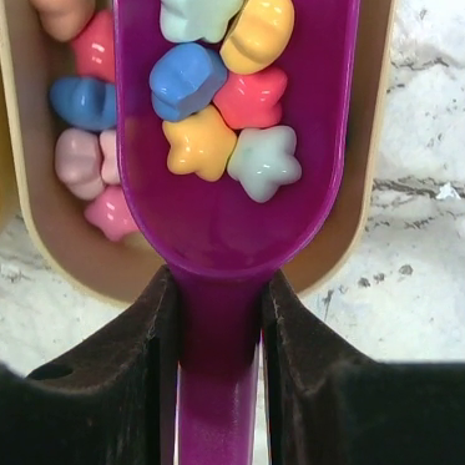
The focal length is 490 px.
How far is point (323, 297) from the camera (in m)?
0.213
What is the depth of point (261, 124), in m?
0.141
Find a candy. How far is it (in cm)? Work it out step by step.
Location: (220, 85)
Edges: (151, 98), (221, 60)
Span in the image = √((221 - 151)² + (98 - 60)²) = 80 px
Actual span ≈ 2.1 cm
Depth = focal length · actual span / span in the image = 490 · 2.1 / 80 = 12.9 cm
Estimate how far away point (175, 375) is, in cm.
11.7
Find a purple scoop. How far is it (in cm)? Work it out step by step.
Location: (325, 23)
Edges: (129, 209), (332, 209)
Span in the image = 332 - 129 = 203 px
Actual span ≈ 5.3 cm
Depth = focal length · actual span / span in the image = 490 · 5.3 / 203 = 12.8 cm
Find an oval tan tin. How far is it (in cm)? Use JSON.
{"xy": [378, 95], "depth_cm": 13.4}
